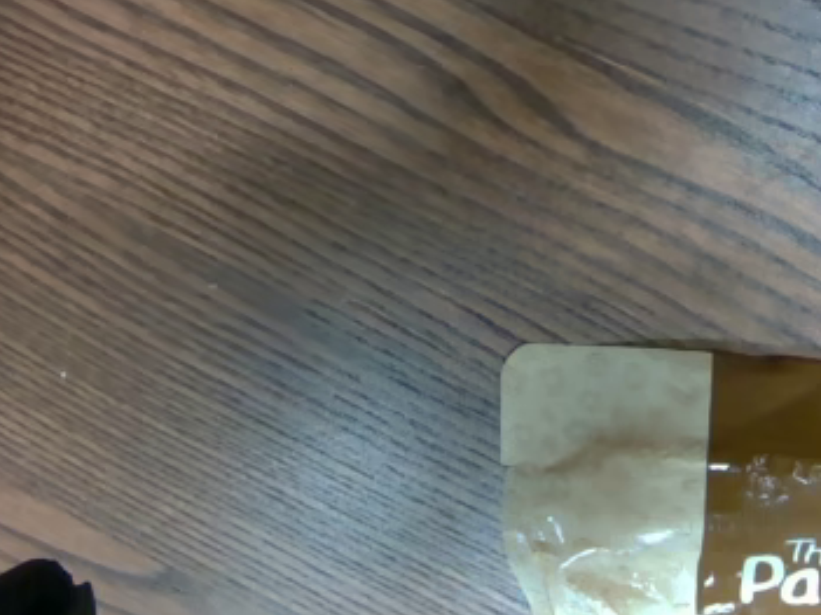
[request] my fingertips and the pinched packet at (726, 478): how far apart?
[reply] The fingertips are 8.0 centimeters from the pinched packet at (726, 478).
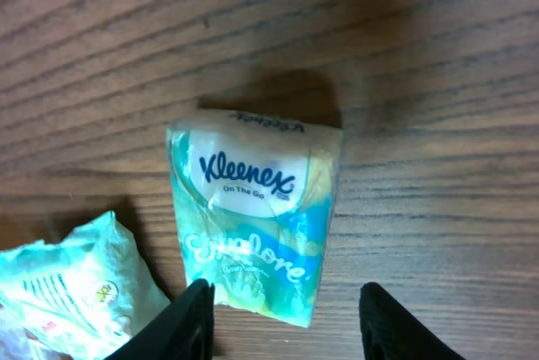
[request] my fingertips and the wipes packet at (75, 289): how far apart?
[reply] The fingertips are 9.3 centimeters from the wipes packet at (75, 289).
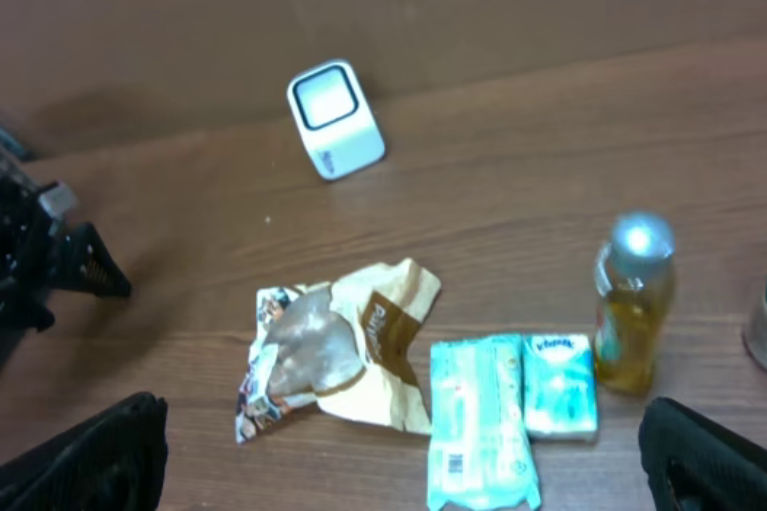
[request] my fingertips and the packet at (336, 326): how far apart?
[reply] The fingertips are 31.2 centimeters from the packet at (336, 326).
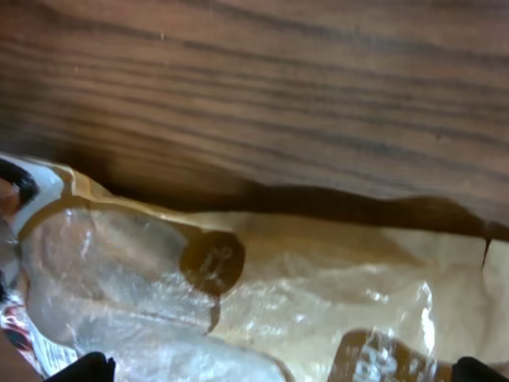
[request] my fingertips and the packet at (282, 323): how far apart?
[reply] The fingertips are 6.3 centimeters from the packet at (282, 323).
